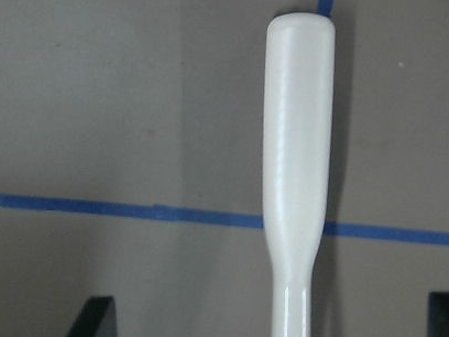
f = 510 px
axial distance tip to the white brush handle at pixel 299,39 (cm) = 13
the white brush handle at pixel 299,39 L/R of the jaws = right
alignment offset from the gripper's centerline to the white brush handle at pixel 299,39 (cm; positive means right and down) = [2, -9]
